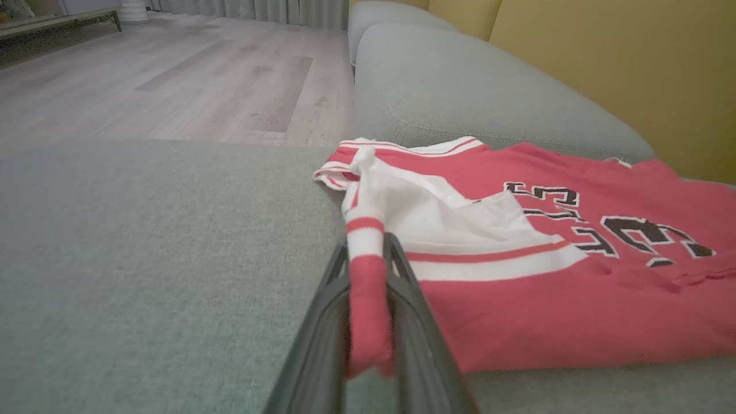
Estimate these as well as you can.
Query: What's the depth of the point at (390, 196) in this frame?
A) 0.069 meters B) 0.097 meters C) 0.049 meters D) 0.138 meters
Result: D) 0.138 meters
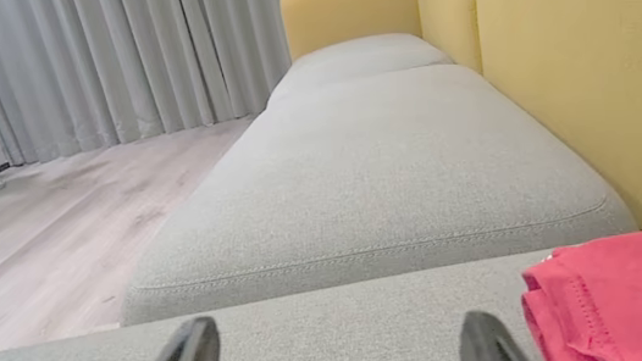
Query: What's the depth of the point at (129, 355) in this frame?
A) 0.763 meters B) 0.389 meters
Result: B) 0.389 meters
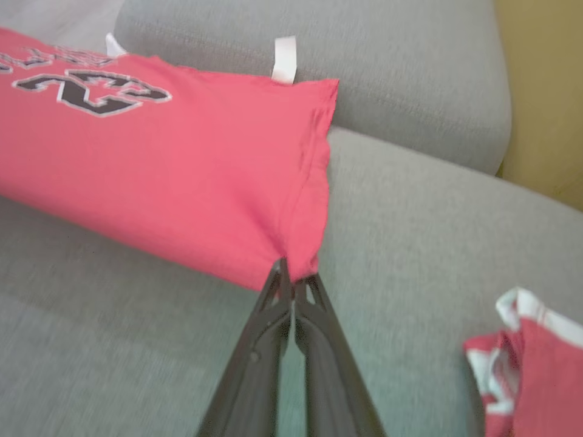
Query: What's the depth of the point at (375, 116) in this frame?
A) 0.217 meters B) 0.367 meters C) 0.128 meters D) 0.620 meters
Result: B) 0.367 meters
